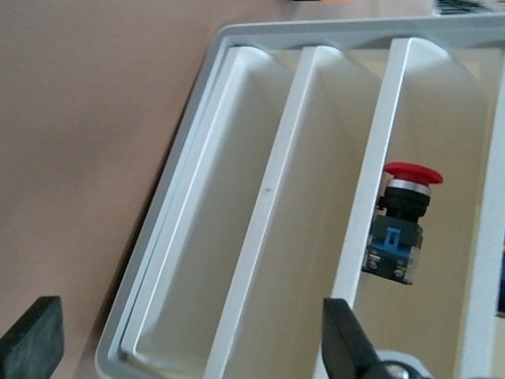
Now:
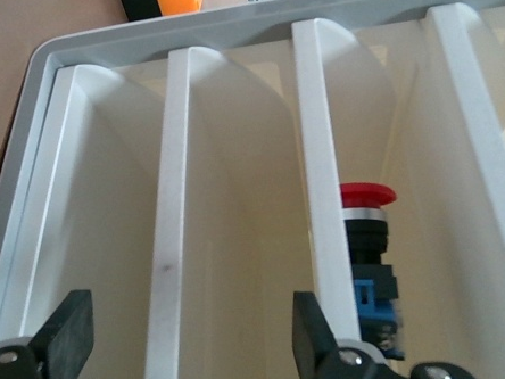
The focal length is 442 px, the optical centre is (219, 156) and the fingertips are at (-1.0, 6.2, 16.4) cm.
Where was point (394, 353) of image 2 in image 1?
[404, 279]
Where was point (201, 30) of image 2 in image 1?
[328, 35]
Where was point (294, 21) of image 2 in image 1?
[394, 37]
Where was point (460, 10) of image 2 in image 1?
out of view
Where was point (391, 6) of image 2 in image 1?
[478, 36]
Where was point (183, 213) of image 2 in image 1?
[286, 159]
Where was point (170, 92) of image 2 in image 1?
[296, 78]
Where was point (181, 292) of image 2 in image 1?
[275, 206]
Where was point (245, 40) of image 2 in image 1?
[359, 45]
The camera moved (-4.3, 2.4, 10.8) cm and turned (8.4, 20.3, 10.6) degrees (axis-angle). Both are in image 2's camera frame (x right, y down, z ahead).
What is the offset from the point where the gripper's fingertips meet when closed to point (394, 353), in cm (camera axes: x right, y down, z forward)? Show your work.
In image 1: (404, 279)
Lens distortion: small
With the camera's turn undone = (404, 279) rotated by (-8.4, -20.3, -10.6) degrees = (266, 317)
Shift in x = 266 - 394 = -128 px
Pixels from centre = 266 - 219 = 47 px
Depth = (focal length * move right - pixels from centre * move ahead) / shift = (442 * (-4.3) - 47 * 10.8) / (-128) = (-1900.6 - 507.6) / (-128) = -2408.2 / (-128) = 18.8 cm
Right of the camera = (x - centre x) * depth / focal length = (394 - 219) * 18.8 / 442 = 7.4 cm
Down from the camera = (y - centre y) * depth / focal length = (353 - 156) * 18.8 / 442 = 8.4 cm
Offset = (right, down, depth) - fingertips = (7.4, 8.4, 18.8) - (-1.0, 6.2, 16.4) = (8.4, 2.2, 2.4) cm
Between the fingers? no
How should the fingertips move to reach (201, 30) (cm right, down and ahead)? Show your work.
In image 1: (328, 35)
Lens distortion: small
With the camera's turn undone = (328, 35) rotated by (-8.4, -20.3, -10.6) degrees = (152, 101)
Shift in y = 101 - 30 = 71 px
Pixels from centre = 101 - 156 = -55 px
Depth = (focal length * move down - pixels from centre * move ahead) / shift = (442 * 2.4 - (-55) * 10.8) / 71 = (1060.8 - (-594)) / 71 = 1654.8 / 71 = 23.3 cm
Right of the camera = (x - centre x) * depth / focal length = (201 - 219) * 23.3 / 442 = -0.9 cm
Down from the camera = (y - centre y) * depth / focal length = (30 - 156) * 23.3 / 442 = -6.6 cm
Offset = (right, down, depth) - fingertips = (-0.9, -6.6, 23.3) - (-1.0, 6.2, 16.4) = (0.1, -12.8, 6.9) cm
Between the fingers? no
